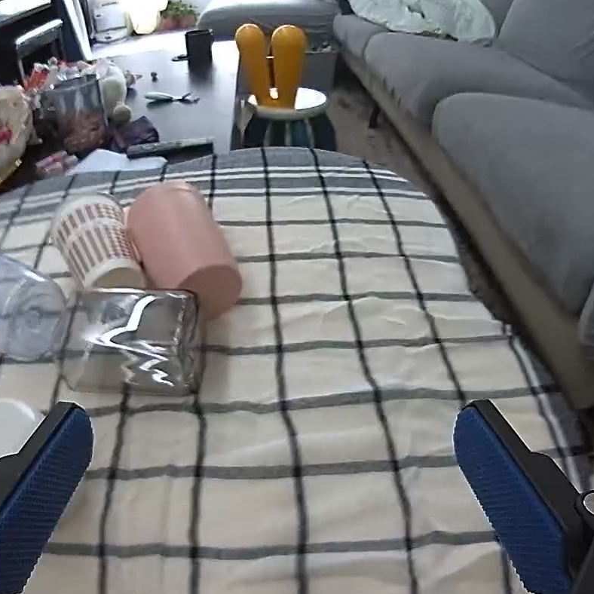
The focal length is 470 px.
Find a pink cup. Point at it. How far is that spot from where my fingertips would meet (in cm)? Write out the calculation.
Where the fingertips would meet: at (276, 405), depth ≈ 12.9 cm
Pink cup: at (188, 256), depth ≈ 32.6 cm
Ahead = object depth - fingertip depth = 32.6 - 12.9 = 19.7 cm
Right of the fingertips ≈ -6.1 cm
Down from the fingertips ≈ -5.1 cm
Distance = √(ahead² + right² + down²) = √(19.7² + (-6.1)² + (-5.1)²) = 21.2 cm
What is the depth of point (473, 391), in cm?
28.8
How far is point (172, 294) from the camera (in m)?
0.302
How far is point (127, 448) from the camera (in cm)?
26.7
